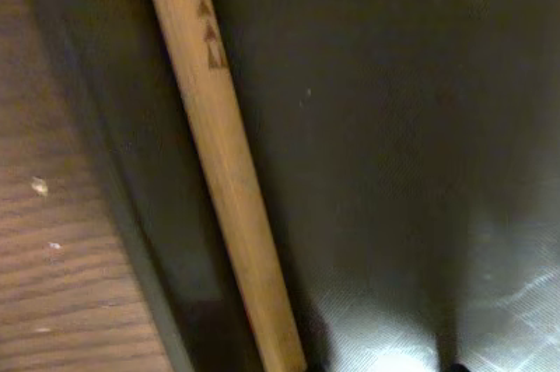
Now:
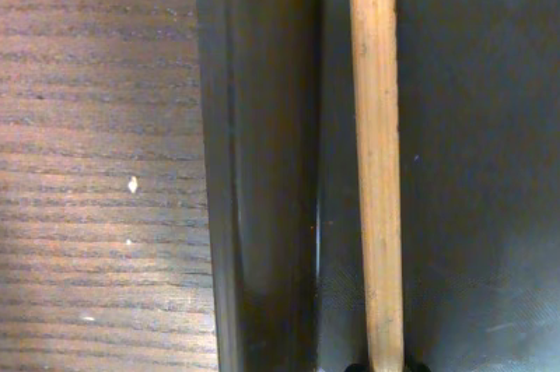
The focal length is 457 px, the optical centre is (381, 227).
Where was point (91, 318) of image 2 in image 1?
[45, 328]
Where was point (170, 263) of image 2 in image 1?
[102, 258]
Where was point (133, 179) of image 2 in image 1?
[39, 181]
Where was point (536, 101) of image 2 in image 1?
[408, 4]
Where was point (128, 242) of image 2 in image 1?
[55, 246]
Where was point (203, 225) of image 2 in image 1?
[120, 213]
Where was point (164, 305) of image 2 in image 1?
[110, 301]
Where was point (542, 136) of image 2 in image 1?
[425, 41]
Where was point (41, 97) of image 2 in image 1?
out of view
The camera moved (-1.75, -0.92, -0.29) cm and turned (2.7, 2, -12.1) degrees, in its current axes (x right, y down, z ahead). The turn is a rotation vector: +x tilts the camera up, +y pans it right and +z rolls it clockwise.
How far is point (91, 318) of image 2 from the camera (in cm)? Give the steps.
Match in image 1: (45, 328)
Lens distortion: small
With the camera's turn undone = (45, 328) rotated by (-2.7, -2, 12.1) degrees = (0, 276)
Disparity in x = 0 - 91 = -91 px
Pixels from centre = 0 - 381 = -381 px
Depth = (focal length * move right - pixels from centre * move ahead) / disparity = (457 * (-1.75) - (-381) * (-0.29)) / (-91) = (-799.75 - 110.49) / (-91) = -910.24 / (-91) = 10.0 cm
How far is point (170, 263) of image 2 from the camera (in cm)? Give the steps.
Match in image 1: (102, 258)
Lens distortion: small
With the camera's turn undone = (102, 258) rotated by (-2.7, -2, 12.1) degrees = (77, 218)
Disparity in x = 77 - 170 = -93 px
Pixels from centre = 77 - 381 = -304 px
Depth = (focal length * move right - pixels from centre * move ahead) / disparity = (457 * (-1.75) - (-304) * (-0.29)) / (-93) = (-799.75 - 88.16) / (-93) = -887.91 / (-93) = 9.5 cm
